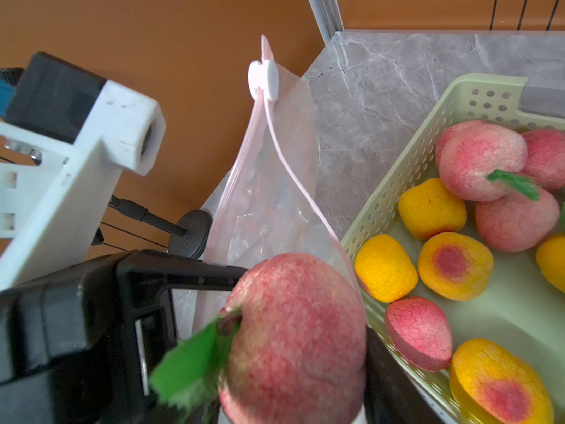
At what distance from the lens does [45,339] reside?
0.068m

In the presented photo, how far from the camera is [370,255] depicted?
0.819 feet

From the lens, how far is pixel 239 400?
0.067 metres

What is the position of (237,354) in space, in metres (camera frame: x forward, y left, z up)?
(0.069, 0.013, -0.038)

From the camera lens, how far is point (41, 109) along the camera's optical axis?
9.3cm

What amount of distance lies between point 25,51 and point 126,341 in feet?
1.472

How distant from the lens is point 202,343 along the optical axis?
0.066 meters

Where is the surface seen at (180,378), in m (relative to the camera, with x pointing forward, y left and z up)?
(0.062, 0.026, -0.039)

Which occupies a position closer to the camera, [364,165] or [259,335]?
[259,335]

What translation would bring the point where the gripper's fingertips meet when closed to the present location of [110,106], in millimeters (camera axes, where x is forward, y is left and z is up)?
(5, 76, 89)

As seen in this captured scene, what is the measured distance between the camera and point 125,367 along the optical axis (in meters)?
0.094

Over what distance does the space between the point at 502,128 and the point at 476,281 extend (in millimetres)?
128

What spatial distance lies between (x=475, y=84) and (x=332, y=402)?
1.063 ft

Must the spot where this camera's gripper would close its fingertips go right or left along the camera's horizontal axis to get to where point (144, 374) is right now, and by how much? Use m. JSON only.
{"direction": "left", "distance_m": 0.058}

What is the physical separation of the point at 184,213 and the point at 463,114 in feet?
1.769

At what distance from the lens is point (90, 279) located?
0.255ft

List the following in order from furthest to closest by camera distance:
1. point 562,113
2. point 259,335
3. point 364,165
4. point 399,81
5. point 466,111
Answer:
point 399,81 → point 364,165 → point 466,111 → point 562,113 → point 259,335

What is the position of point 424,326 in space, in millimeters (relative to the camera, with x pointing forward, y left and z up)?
(209, -128, -95)

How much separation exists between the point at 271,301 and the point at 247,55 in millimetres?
554

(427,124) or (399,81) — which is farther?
(399,81)

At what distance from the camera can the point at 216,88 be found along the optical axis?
1.627ft

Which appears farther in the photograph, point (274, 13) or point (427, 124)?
point (274, 13)

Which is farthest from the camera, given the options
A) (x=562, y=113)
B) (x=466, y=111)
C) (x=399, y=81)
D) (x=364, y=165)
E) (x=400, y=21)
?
(x=400, y=21)

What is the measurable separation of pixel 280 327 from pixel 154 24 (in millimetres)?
506

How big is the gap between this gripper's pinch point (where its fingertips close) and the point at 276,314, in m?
0.033

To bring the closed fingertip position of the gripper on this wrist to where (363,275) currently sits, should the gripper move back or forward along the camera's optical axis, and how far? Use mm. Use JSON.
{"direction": "forward", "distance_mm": 153}

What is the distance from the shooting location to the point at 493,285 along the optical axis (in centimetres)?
23.6
